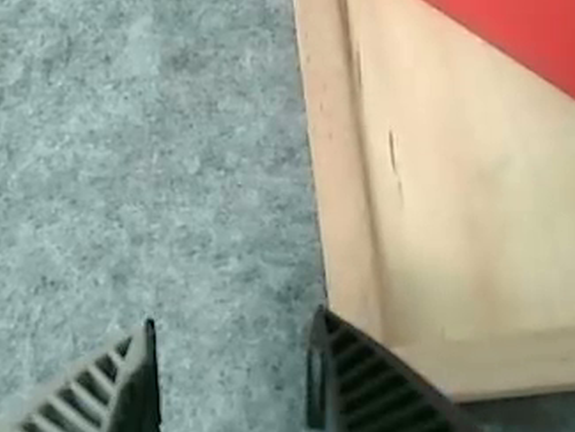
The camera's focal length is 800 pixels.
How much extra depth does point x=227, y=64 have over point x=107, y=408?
Around 3.2 inches.
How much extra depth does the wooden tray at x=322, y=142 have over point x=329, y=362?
Around 2.0 inches.
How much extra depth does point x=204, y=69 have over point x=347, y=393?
Around 3.0 inches.
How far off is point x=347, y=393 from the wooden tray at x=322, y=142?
Around 2.7 inches.
